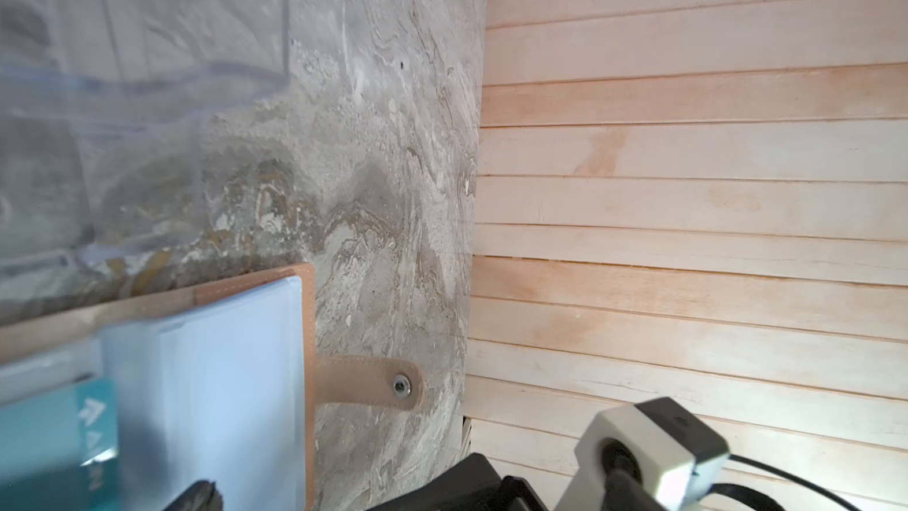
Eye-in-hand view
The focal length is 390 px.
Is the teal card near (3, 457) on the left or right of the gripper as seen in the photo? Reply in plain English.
Left!
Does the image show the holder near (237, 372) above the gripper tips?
Yes.
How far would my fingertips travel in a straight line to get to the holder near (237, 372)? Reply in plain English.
That's about 63 mm.
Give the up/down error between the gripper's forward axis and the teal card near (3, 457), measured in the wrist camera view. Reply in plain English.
Go 31 mm up.
